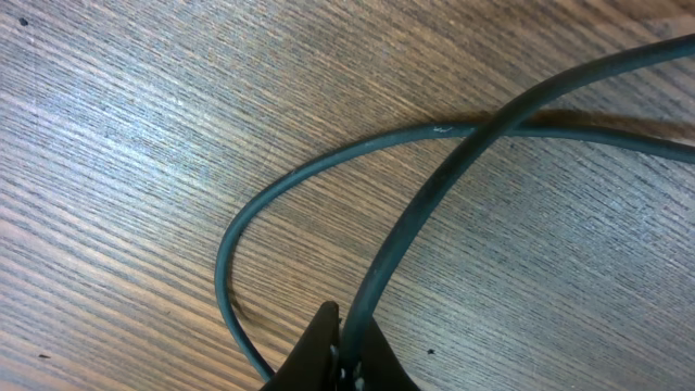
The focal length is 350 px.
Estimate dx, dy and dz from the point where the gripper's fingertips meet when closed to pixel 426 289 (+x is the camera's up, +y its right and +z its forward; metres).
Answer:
(0.003, 0.027, 0.023)

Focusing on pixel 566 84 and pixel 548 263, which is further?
pixel 548 263

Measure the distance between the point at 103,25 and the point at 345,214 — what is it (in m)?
0.08

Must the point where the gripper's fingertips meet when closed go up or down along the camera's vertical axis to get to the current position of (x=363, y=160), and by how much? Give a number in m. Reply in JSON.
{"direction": "up", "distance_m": 0.044}

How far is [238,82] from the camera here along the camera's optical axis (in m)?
0.09

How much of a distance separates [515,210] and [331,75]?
0.06 m

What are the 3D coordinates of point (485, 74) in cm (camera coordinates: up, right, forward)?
(3.0, 3.4, 8.6)

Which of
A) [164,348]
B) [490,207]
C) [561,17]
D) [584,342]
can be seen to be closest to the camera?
[561,17]

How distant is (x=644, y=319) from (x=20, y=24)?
0.20 meters

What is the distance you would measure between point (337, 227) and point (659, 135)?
8.9 centimetres

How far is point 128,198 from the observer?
0.366ft

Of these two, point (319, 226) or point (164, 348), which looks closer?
point (319, 226)

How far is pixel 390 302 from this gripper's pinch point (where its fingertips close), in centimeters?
3.2

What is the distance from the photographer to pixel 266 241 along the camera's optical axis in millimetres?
115

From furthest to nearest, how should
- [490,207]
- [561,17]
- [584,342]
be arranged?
[584,342] → [490,207] → [561,17]

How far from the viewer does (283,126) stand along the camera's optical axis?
0.316 ft

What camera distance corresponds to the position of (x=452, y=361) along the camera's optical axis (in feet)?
0.44

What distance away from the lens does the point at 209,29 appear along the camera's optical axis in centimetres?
8.6

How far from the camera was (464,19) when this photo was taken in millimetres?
81

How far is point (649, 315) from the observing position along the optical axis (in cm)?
11.6

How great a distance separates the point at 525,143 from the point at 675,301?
0.08m

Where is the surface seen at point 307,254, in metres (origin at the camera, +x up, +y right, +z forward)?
(-0.019, -0.013, 0.116)

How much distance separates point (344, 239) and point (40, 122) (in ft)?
0.32

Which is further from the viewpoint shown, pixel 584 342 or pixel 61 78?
pixel 584 342

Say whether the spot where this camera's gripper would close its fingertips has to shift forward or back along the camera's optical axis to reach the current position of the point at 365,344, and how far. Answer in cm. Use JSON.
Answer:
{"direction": "back", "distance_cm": 2.6}

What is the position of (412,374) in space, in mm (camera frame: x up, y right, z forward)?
(-70, 25, 139)

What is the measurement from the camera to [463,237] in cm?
10.8
